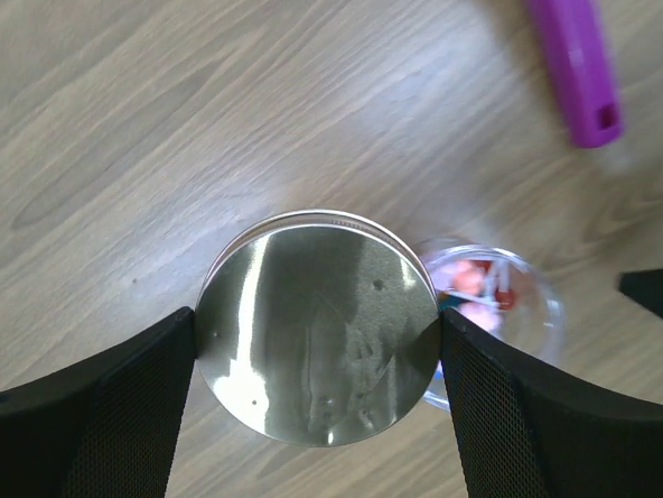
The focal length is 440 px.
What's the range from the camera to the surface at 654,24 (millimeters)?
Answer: about 244 millimeters
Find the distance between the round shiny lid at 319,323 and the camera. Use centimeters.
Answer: about 13.9 centimeters
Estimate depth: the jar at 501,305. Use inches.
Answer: about 9.6 inches
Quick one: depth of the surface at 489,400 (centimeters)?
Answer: about 9.8 centimeters
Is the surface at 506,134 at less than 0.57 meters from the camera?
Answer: yep
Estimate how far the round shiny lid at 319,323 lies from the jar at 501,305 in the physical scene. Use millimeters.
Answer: about 145 millimeters
